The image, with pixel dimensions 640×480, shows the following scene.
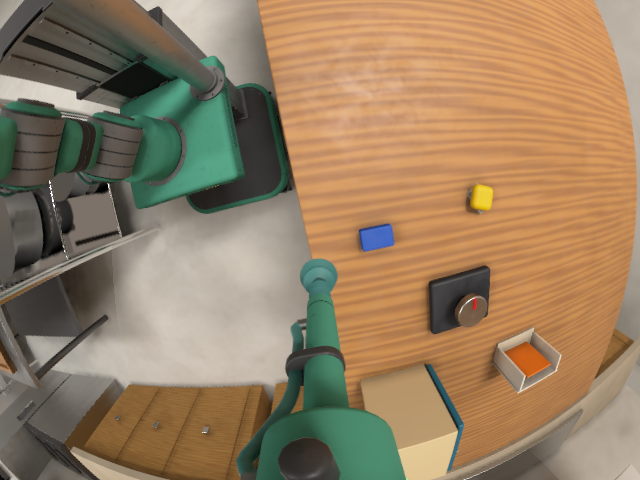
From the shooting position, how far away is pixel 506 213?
479mm

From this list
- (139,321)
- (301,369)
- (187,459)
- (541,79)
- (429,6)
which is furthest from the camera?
(139,321)

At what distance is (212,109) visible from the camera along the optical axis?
52.1 centimetres

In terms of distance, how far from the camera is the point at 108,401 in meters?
1.527

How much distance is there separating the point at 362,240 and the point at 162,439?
1826 millimetres

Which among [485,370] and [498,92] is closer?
[498,92]

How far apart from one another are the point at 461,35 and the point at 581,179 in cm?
50.0

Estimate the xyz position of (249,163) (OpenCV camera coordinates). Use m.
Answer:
(-0.305, -0.331, 1.088)

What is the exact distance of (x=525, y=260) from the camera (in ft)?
1.664

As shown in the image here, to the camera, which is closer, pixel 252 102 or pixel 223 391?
pixel 252 102

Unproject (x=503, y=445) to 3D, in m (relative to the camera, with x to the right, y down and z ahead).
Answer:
(0.824, 0.923, 0.727)

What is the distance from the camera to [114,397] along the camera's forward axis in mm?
1620

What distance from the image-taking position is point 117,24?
17.5cm

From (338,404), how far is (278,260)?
1408 millimetres

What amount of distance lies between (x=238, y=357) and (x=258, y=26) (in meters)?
2.089

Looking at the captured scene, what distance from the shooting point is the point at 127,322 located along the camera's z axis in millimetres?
1570

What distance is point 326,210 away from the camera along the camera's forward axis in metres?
0.473

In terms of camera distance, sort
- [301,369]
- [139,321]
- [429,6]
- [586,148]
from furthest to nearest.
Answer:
[139,321], [586,148], [429,6], [301,369]

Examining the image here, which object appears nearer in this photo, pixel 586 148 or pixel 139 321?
pixel 586 148

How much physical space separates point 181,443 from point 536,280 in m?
1.930

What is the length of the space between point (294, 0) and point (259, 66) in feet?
3.286

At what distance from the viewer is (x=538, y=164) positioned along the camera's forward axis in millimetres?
452

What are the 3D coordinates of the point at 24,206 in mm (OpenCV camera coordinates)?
(-1114, -126, 539)
